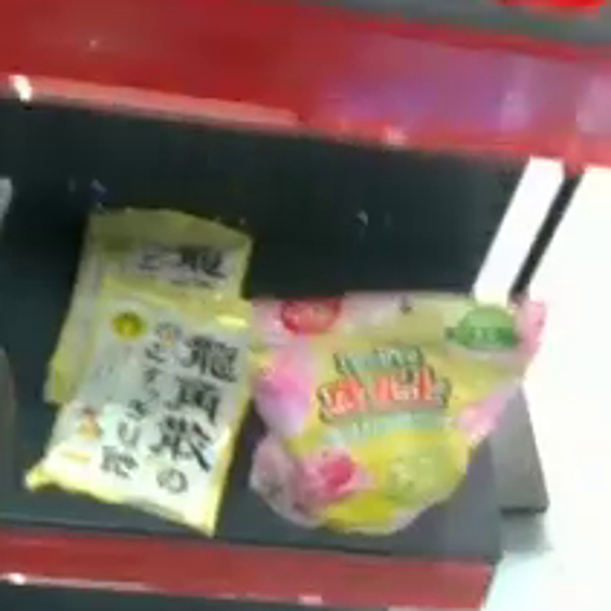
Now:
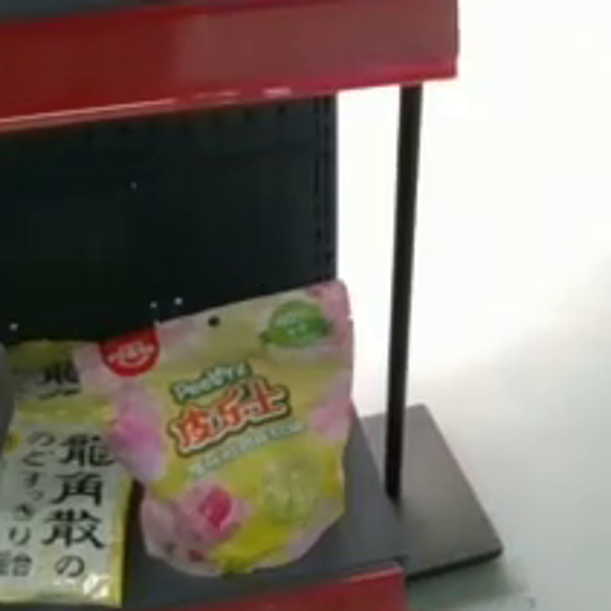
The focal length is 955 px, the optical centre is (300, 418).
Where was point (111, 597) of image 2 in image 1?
[205, 525]
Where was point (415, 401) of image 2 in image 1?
hidden
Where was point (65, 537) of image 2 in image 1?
[172, 447]
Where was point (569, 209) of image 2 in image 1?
out of view
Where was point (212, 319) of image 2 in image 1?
[405, 306]
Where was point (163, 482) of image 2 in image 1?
[296, 438]
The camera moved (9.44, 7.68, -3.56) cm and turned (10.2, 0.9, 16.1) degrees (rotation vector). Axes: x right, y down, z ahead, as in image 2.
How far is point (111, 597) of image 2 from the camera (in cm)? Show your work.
Match in image 1: (205, 525)
Lens distortion: small
Without the rotation = (205, 525) rotated by (-10.2, -0.9, -16.1) degrees = (245, 726)
Disparity in x = 245 − 111 = 134 px
Pixels from centre = 245 − 300 = -55 px
Depth = (focal length × move right − pixels from centre × move ahead) ÷ disparity = (955 × 9.44 − (-55) × (-3.56)) ÷ 134 = (9015.2 − 195.8) ÷ 134 = 8819.4 ÷ 134 = 65.8 cm
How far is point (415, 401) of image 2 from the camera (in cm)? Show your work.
Match in image 1: hidden, so can't triangulate
Depth by eye ≈ 156.3 cm
